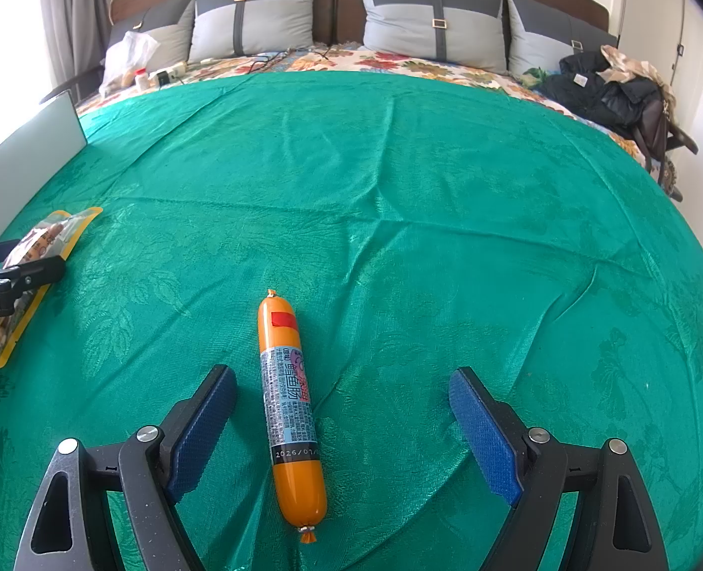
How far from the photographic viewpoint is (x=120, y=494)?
0.077m

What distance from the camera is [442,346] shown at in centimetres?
12.8

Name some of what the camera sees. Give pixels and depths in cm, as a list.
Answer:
- textured green bedspread (394,198): 19.1 cm
- sausage stick (291,405): 9.6 cm

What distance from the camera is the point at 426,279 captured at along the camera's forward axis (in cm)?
15.1

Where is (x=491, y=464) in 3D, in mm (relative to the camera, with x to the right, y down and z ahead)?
(40, 50, 70)

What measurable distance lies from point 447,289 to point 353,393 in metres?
0.069

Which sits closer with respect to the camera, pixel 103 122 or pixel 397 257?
pixel 397 257

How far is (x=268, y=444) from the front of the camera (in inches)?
3.96

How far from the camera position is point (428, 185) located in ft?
0.665

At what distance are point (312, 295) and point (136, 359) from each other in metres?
0.092

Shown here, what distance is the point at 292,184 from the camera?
20.0cm

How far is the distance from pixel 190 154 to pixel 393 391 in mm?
259

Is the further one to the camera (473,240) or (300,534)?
(473,240)

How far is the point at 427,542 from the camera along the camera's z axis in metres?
0.078

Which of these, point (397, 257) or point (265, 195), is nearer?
point (397, 257)

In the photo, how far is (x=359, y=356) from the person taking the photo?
0.409 feet

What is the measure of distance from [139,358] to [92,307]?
0.187ft

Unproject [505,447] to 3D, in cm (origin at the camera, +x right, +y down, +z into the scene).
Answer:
(4.1, 4.2, 6.6)
